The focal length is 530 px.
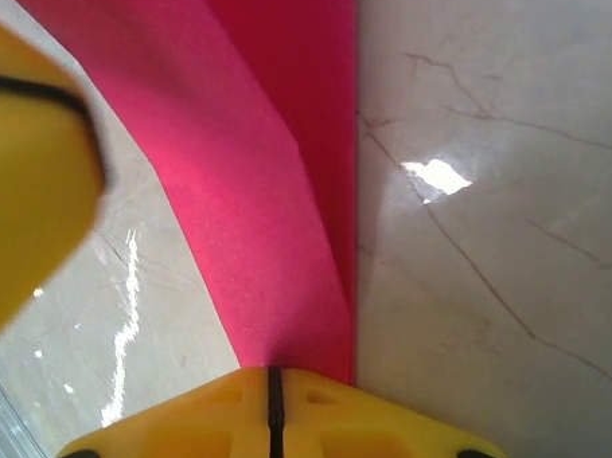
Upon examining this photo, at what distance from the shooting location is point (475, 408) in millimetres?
71

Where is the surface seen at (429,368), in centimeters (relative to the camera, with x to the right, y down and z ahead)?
(1.7, 1.9, 7.4)

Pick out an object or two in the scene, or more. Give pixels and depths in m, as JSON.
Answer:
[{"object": "paper", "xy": [250, 141], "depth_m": 0.073}]

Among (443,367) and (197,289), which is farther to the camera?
(197,289)

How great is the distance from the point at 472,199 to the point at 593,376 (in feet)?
0.075

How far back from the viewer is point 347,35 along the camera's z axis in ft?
0.198

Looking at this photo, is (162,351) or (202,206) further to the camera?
(162,351)

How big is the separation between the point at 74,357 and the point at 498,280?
5.59 inches

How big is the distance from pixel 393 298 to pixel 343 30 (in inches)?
1.40

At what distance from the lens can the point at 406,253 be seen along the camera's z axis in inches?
2.71

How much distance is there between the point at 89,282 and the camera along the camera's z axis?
0.135 metres

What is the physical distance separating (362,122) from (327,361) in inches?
1.52

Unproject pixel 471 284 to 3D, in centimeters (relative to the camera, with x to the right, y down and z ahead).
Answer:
(2.0, 0.6, 6.4)

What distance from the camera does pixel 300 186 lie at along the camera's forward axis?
7.2 cm

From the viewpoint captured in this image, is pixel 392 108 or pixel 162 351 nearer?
pixel 392 108

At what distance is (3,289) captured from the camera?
5.0 centimetres

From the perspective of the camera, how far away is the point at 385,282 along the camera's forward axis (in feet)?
0.239

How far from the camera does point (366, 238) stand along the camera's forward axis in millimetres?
72
